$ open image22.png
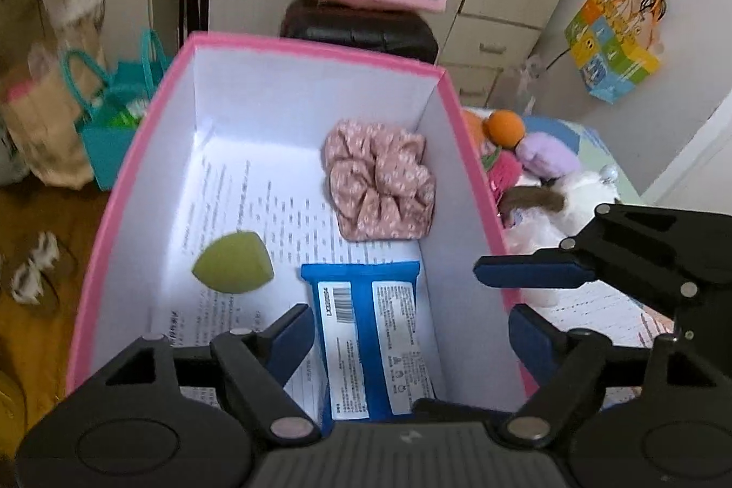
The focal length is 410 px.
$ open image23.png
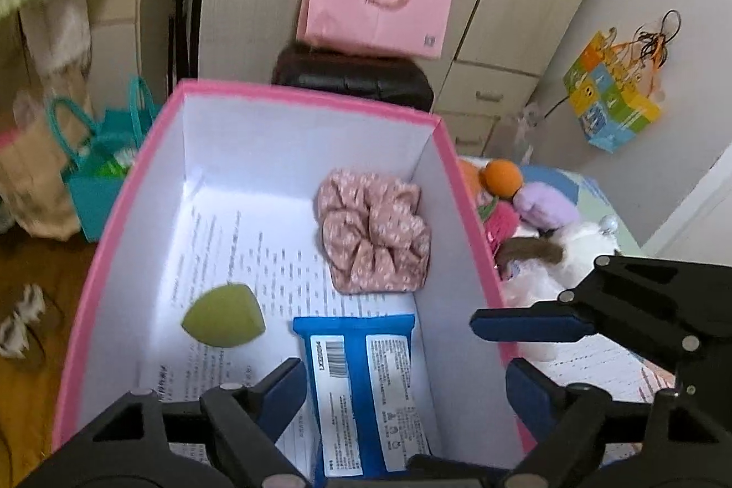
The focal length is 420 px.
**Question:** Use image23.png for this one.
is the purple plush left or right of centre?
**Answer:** Right

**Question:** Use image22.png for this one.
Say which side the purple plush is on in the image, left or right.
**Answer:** Right

